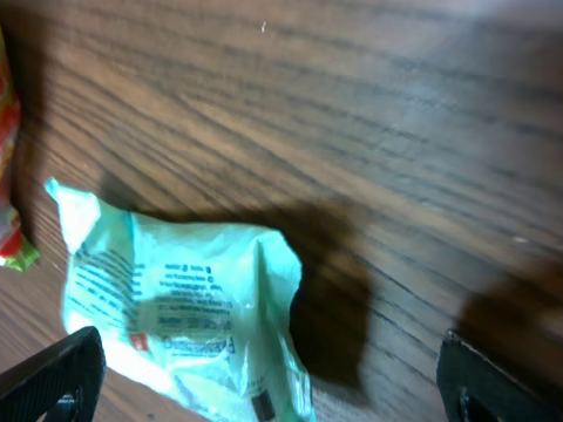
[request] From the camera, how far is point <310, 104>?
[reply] 4.2 inches.
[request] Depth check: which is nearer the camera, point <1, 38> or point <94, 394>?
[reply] Point <94, 394>.
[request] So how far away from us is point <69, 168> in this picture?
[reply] 6.8 inches.
